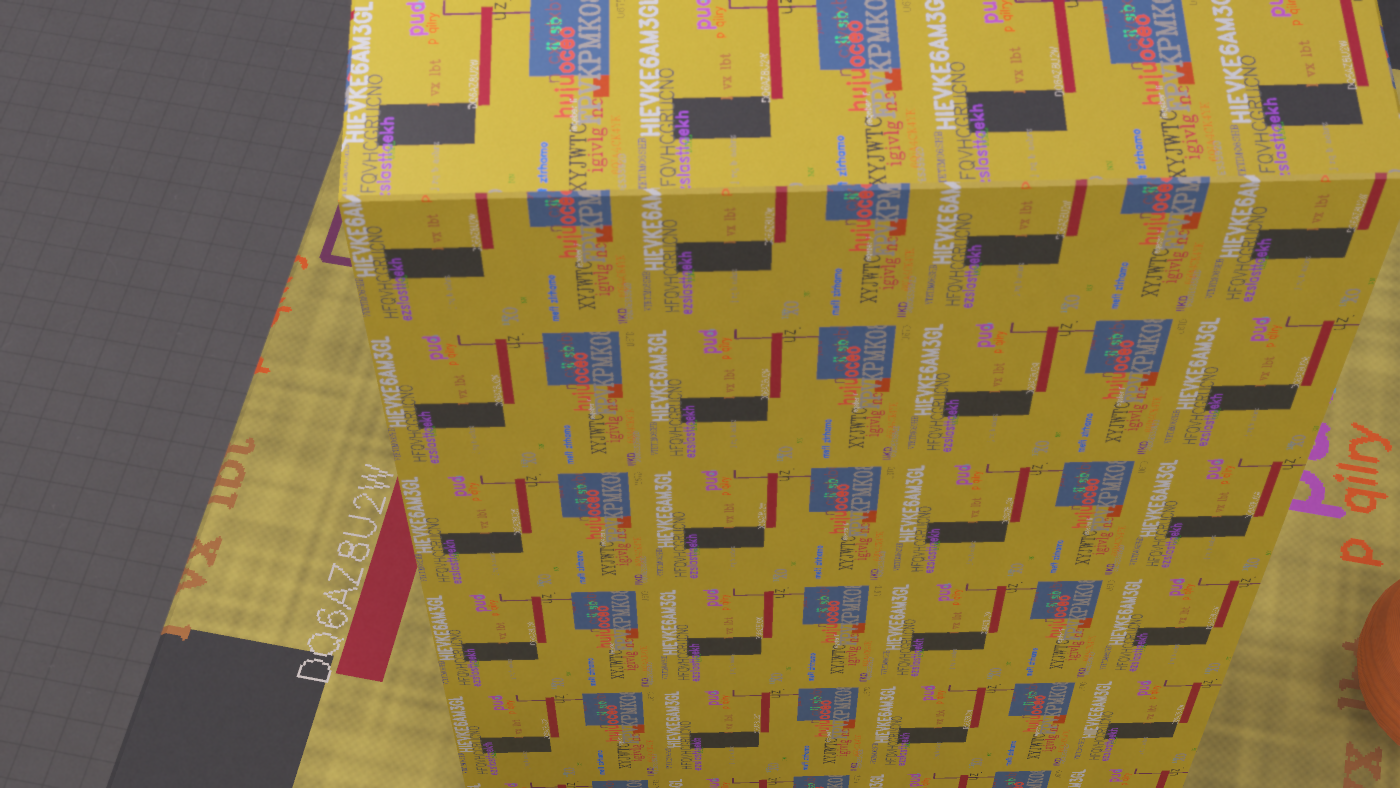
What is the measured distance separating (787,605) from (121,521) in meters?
0.928

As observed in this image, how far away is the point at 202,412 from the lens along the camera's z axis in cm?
148.2

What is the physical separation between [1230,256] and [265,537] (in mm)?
352

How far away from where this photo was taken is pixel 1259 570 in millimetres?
576

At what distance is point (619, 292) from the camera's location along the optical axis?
1.560 ft

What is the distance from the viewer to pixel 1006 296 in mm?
480

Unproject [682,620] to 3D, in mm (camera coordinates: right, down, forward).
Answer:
(-4, 53, 591)

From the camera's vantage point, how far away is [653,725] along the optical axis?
0.640m

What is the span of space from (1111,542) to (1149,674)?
70 mm

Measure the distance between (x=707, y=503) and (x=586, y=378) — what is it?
56 millimetres

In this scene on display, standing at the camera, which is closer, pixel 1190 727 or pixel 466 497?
pixel 466 497

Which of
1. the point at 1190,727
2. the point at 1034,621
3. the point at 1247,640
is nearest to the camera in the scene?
the point at 1034,621

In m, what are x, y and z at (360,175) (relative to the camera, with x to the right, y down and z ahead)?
(-0.061, -0.039, 0.452)

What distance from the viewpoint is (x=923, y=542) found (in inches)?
22.09

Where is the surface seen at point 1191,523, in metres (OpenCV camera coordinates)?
(0.109, 0.029, 0.556)

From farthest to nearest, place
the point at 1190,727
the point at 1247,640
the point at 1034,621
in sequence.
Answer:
the point at 1247,640, the point at 1190,727, the point at 1034,621

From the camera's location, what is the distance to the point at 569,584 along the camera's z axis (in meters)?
0.574

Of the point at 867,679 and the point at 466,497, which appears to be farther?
the point at 867,679

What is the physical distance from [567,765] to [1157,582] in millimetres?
170

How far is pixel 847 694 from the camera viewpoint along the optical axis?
2.056 ft

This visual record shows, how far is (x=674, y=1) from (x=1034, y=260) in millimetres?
83

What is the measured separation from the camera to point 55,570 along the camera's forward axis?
142.7 cm

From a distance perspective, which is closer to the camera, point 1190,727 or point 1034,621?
point 1034,621
